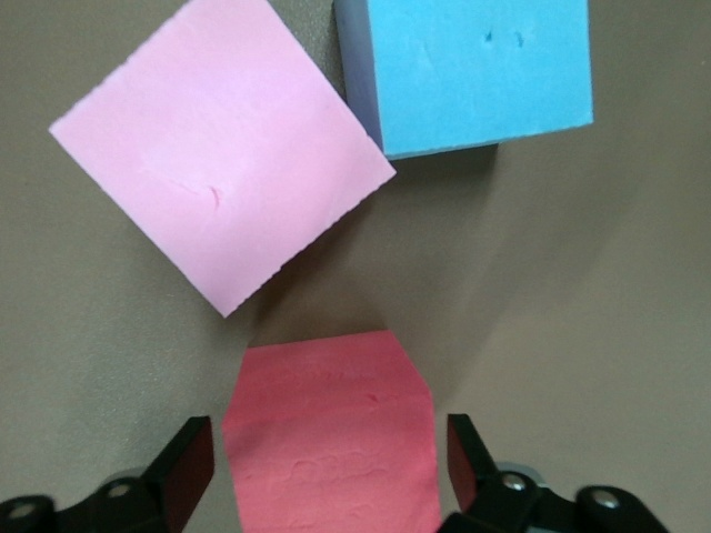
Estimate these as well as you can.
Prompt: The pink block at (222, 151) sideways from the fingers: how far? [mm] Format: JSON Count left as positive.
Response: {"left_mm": 23}

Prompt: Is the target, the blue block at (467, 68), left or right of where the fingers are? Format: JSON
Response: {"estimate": "right"}

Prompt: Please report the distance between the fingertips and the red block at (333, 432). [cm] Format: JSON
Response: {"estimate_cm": 4.1}

